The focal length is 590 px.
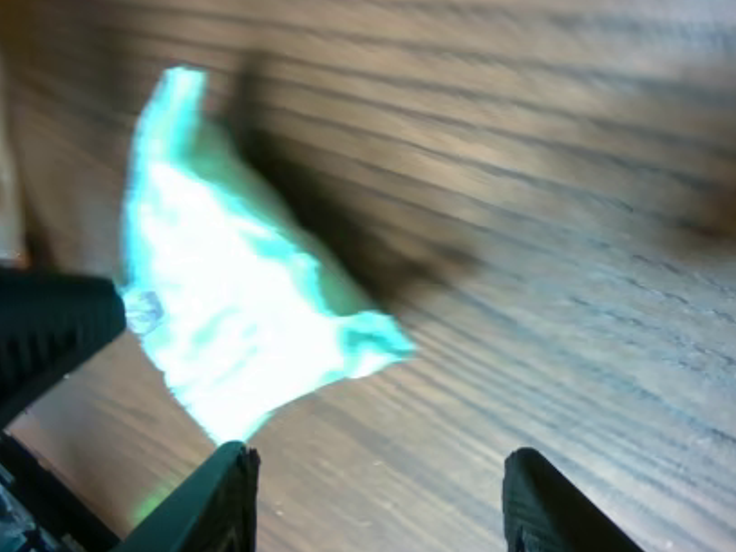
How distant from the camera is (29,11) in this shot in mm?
192

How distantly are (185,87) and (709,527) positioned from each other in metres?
0.152

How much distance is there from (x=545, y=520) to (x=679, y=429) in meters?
0.066

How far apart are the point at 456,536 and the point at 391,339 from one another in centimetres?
8.7

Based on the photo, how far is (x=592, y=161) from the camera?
103 millimetres

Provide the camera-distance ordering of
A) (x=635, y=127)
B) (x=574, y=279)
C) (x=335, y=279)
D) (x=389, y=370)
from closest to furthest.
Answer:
(x=635, y=127) < (x=574, y=279) < (x=335, y=279) < (x=389, y=370)

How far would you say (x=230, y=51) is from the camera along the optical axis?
145 millimetres

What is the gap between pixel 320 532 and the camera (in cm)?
24.0

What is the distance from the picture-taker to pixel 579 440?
13.5 cm

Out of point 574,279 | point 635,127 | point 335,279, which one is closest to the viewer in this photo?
point 635,127

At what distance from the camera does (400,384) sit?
0.542ft

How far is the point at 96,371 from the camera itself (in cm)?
31.0

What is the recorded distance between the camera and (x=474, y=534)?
17.7 centimetres

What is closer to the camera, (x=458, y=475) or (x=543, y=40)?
(x=543, y=40)

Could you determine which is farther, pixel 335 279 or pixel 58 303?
pixel 58 303

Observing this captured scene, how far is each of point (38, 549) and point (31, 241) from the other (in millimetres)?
296

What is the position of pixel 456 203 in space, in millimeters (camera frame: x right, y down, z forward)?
(19, -16, 125)

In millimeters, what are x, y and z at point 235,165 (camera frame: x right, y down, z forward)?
(-33, -28, 149)

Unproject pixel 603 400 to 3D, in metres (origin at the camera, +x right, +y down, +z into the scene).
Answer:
(0.051, 0.027, 0.126)

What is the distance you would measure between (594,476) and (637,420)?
2.3cm

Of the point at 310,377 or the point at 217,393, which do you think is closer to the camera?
the point at 310,377

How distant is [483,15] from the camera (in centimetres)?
10.3

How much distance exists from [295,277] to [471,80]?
0.057 m
